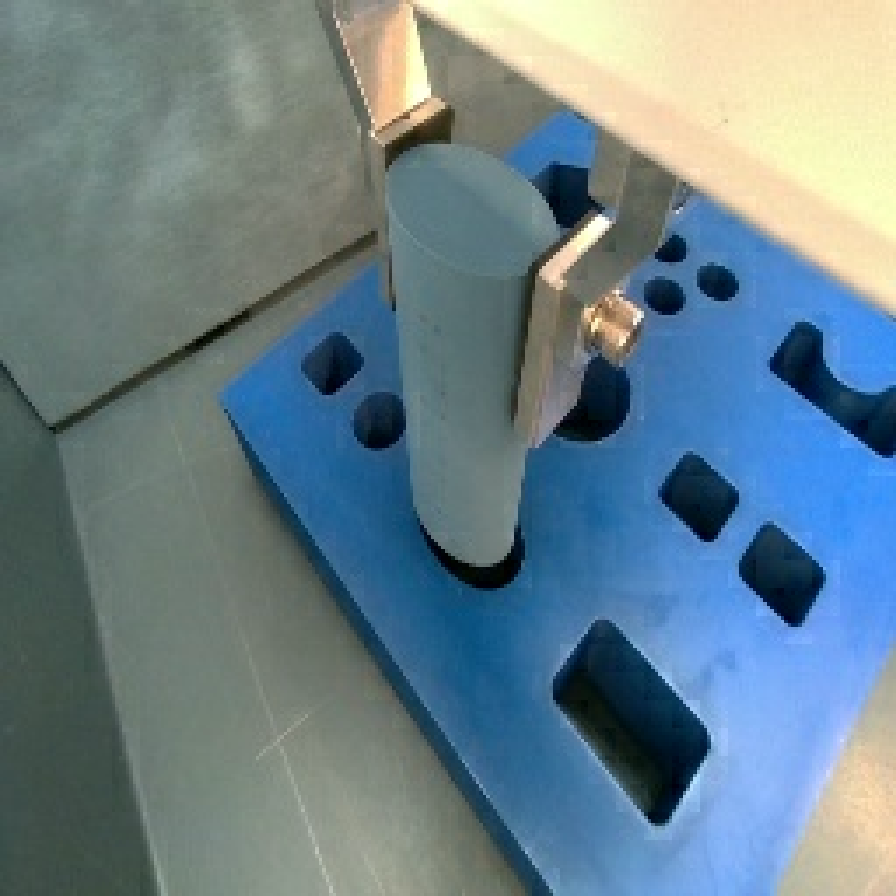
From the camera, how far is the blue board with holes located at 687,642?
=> 17.8 cm.
